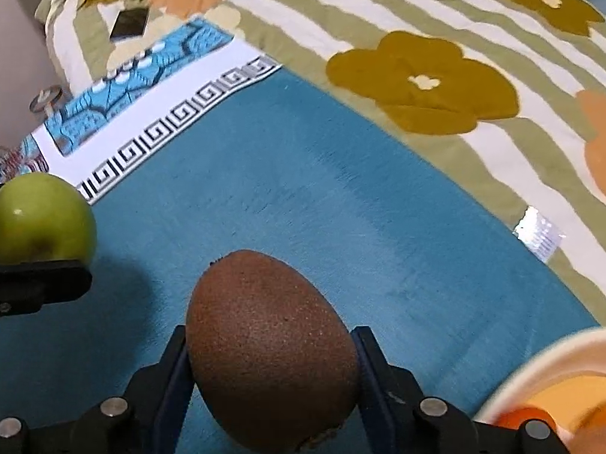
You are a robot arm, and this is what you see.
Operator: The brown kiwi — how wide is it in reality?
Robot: 4.5 centimeters
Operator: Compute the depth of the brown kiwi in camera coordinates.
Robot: 9.2 centimeters
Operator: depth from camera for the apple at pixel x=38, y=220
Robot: 12.3 centimeters
